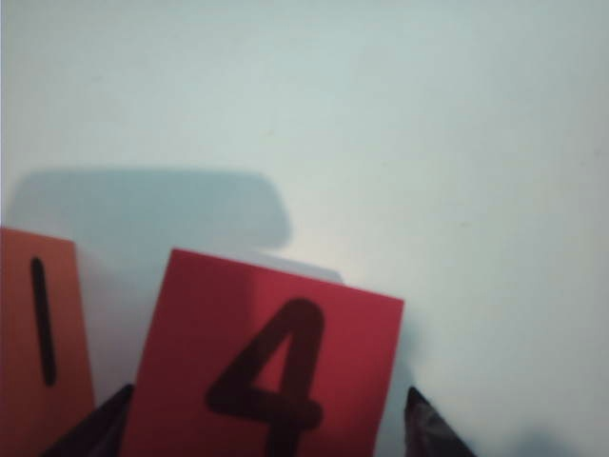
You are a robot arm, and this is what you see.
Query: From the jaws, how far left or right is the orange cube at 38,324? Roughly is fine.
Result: I'd say 6 cm left.
